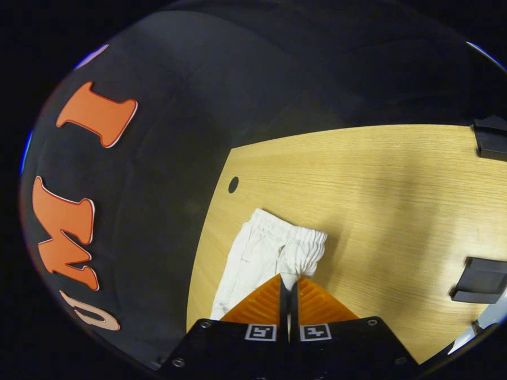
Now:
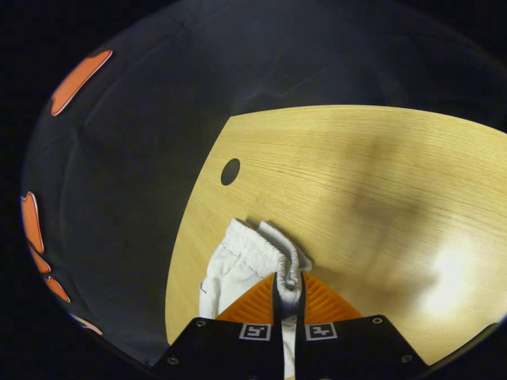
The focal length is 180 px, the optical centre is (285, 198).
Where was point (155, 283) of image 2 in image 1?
[182, 275]
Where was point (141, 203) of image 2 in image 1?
[176, 211]
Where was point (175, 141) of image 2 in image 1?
[196, 168]
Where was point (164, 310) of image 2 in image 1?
[187, 297]
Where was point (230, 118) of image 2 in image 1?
[231, 150]
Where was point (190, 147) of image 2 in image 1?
[207, 172]
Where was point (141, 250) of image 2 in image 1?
[174, 245]
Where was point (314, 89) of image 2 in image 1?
[288, 120]
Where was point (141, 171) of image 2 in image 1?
[175, 189]
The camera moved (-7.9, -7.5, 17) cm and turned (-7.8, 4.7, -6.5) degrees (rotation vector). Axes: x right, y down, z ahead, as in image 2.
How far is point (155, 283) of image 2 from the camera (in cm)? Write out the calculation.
Match in image 1: (182, 275)
Lens distortion: too large to triangulate
Depth ≈ 35.4 cm
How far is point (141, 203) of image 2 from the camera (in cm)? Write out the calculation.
Match in image 1: (176, 211)
Lens distortion: too large to triangulate
Depth ≈ 29.6 cm
